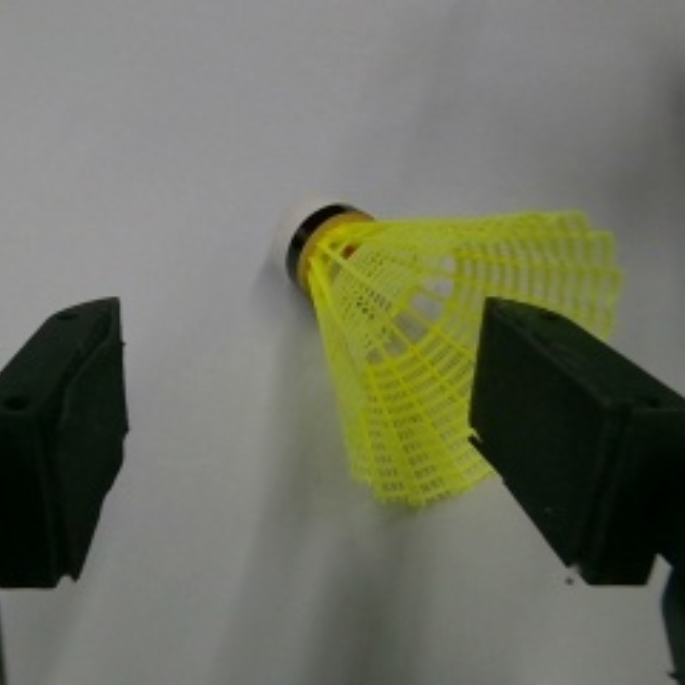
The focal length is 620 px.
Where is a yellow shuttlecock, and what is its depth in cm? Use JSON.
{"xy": [418, 323], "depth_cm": 16.2}
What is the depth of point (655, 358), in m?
0.154
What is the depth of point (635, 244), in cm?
17.6
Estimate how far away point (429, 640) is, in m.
0.122
